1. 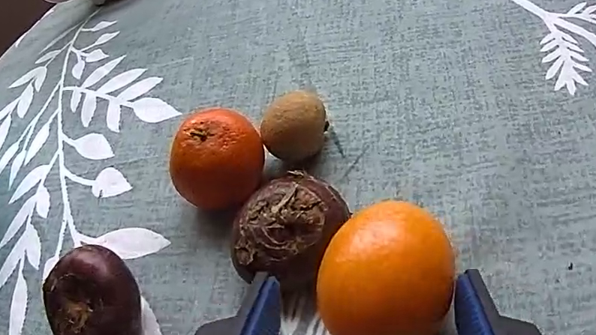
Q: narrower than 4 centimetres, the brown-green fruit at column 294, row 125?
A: Yes.
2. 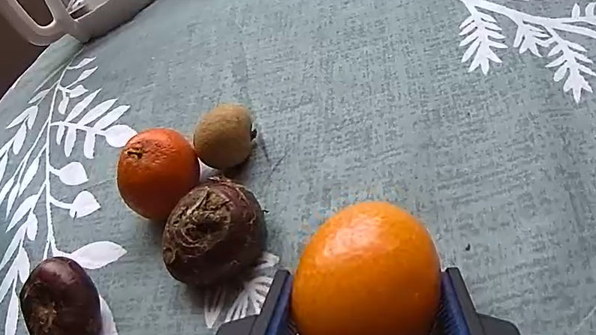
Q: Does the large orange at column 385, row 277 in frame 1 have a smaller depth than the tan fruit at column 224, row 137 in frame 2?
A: Yes.
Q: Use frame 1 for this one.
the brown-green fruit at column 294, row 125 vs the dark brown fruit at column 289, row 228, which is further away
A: brown-green fruit
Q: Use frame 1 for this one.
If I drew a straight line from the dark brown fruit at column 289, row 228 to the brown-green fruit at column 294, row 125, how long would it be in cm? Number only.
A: 4.9
